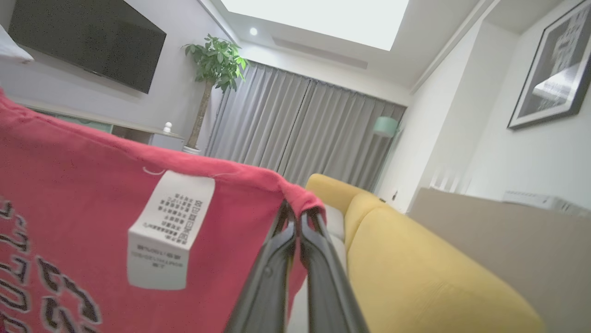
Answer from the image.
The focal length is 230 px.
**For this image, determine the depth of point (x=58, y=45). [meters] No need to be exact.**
roughly 1.60 m

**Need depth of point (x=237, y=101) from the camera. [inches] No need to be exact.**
roughly 152 in

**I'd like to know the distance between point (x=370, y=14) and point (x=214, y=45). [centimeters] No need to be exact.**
roughly 202 cm

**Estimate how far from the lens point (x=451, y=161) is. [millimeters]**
roughly 1578 mm

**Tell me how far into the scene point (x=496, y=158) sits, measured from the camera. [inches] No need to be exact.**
roughly 51 in

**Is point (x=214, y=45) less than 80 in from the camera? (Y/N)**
N

